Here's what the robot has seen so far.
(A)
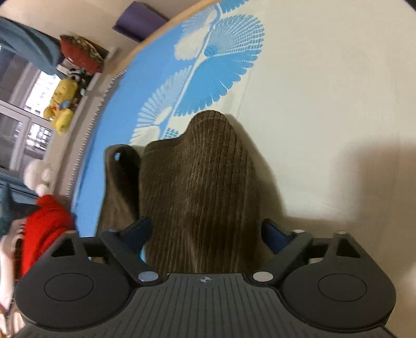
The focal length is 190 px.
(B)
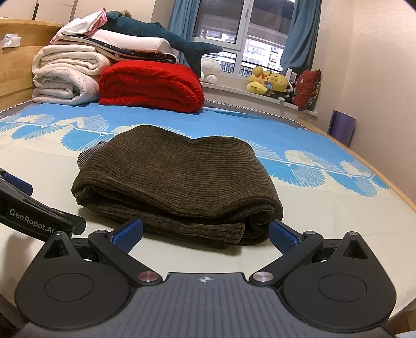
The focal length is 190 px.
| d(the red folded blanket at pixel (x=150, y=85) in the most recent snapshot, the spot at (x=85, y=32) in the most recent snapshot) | 0.647 metres |
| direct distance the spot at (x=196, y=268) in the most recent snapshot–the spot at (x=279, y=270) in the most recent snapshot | 0.181 metres |
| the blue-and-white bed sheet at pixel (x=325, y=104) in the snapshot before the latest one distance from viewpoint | 0.145 metres |
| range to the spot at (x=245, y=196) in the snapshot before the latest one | 0.136 metres |
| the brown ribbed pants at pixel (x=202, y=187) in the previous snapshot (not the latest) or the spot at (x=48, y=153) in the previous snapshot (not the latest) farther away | the spot at (x=48, y=153) in the previous snapshot (not the latest) |
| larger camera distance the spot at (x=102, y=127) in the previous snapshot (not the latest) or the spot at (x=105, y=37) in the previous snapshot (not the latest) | the spot at (x=105, y=37) in the previous snapshot (not the latest) |
